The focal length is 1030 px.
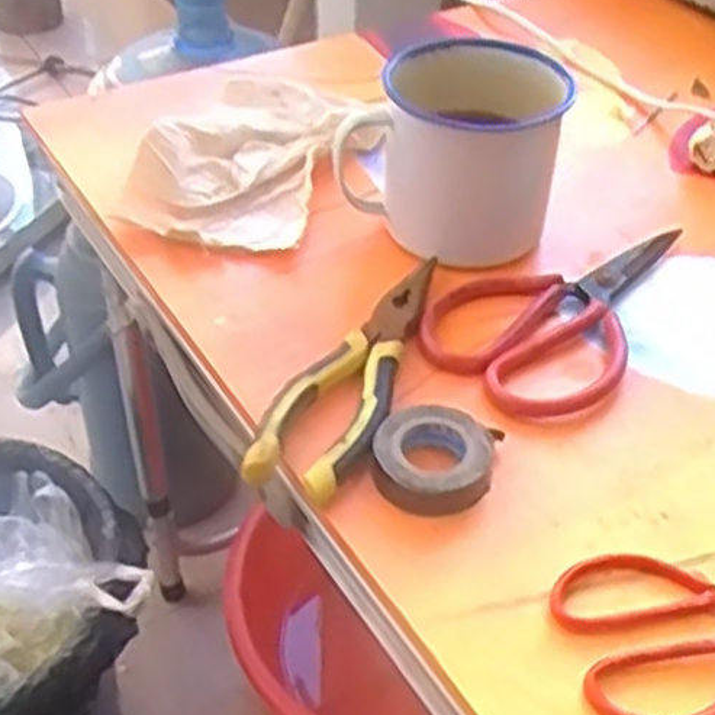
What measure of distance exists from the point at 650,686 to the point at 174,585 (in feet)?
2.396

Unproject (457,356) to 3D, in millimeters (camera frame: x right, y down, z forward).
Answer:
(52, -1, 540)

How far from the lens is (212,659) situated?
1.028 metres

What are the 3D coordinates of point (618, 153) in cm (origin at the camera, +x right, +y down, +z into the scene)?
(17.8, -13.9, 70.3)

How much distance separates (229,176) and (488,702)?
1.194 feet

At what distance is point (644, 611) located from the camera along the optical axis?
0.424 meters

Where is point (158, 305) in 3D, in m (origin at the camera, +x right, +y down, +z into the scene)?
(-0.111, -0.029, 0.581)

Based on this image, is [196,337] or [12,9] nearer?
[196,337]

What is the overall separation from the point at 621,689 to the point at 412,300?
0.787ft

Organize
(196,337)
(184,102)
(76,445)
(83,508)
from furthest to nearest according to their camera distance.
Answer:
1. (76,445)
2. (83,508)
3. (184,102)
4. (196,337)

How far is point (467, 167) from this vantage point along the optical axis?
56.1cm

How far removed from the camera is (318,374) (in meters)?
0.515

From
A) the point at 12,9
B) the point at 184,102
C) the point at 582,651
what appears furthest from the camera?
the point at 12,9

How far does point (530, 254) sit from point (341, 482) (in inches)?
8.57

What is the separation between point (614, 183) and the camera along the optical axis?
0.682 meters

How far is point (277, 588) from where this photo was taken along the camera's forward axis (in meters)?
1.013

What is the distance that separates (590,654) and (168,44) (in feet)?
2.817

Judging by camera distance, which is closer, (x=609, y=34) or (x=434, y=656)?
(x=434, y=656)

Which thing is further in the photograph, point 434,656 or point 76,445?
point 76,445

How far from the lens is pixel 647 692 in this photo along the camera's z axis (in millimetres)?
396

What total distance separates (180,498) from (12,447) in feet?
0.746

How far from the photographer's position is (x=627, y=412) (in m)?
0.520

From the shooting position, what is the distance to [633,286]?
1.930 ft
